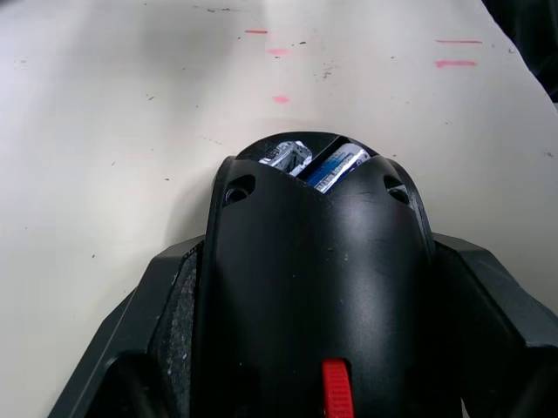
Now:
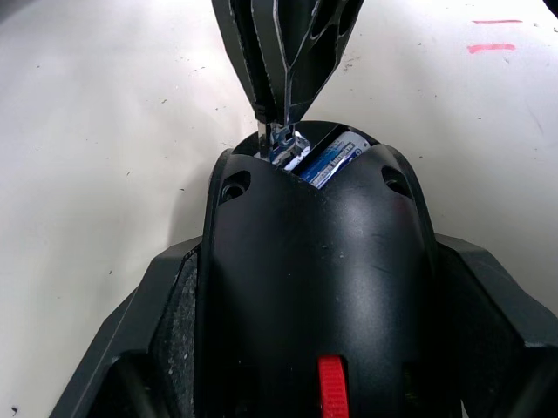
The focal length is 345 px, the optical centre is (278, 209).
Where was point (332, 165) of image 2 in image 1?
moved
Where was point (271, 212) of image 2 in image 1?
moved
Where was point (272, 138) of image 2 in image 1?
moved
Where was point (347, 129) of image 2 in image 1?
moved
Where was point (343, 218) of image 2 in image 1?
moved
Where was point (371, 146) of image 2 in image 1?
moved
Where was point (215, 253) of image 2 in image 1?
on the gripper
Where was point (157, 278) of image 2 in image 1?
on the gripper
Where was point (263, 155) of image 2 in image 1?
moved
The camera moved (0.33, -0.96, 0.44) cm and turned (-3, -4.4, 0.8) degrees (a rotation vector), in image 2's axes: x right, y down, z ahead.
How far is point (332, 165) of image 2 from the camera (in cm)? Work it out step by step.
Same point in image 1: it moved, so can't triangulate
Depth ≈ 10.0 cm
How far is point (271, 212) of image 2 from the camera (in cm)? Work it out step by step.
Same point in image 1: it moved, so can't triangulate
Depth ≈ 8.3 cm
